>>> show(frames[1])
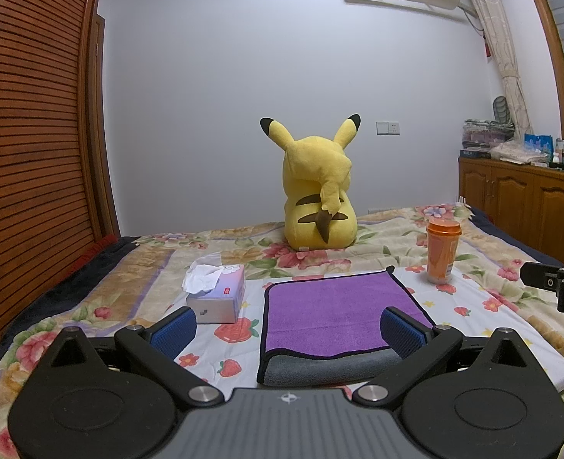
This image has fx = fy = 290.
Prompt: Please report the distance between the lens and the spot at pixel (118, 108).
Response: 163.9 cm

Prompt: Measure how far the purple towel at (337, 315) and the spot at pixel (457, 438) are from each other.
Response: 46.5 cm

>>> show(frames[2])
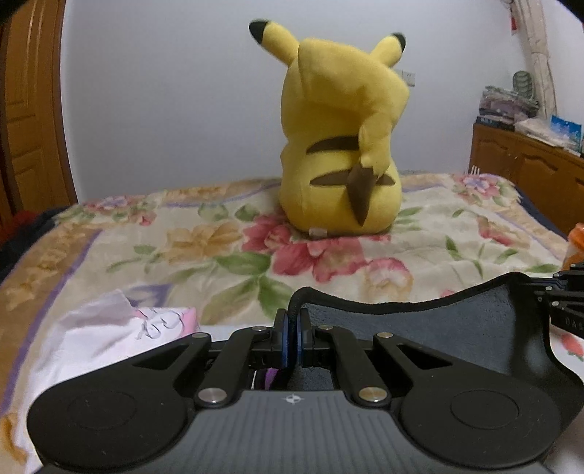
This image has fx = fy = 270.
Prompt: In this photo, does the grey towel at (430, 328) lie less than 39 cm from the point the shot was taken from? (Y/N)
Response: Y

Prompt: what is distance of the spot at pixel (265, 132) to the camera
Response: 127.5 cm

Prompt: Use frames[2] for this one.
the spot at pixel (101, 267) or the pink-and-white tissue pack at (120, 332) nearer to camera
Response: the pink-and-white tissue pack at (120, 332)

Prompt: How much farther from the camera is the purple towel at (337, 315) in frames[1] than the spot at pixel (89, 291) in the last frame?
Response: 17.3 cm

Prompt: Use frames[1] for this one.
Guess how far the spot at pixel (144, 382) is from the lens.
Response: 5.8 cm

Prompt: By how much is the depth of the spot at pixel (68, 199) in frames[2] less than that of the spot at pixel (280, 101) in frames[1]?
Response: 55.6 cm

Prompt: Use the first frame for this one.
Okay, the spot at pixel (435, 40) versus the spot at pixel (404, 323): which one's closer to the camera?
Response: the spot at pixel (404, 323)

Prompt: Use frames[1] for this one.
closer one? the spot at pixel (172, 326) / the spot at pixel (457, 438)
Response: the spot at pixel (457, 438)

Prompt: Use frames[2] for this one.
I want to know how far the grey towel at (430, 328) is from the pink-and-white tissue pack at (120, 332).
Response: 24.4 cm

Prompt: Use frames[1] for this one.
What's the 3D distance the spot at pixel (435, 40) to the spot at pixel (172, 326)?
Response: 236.9 cm

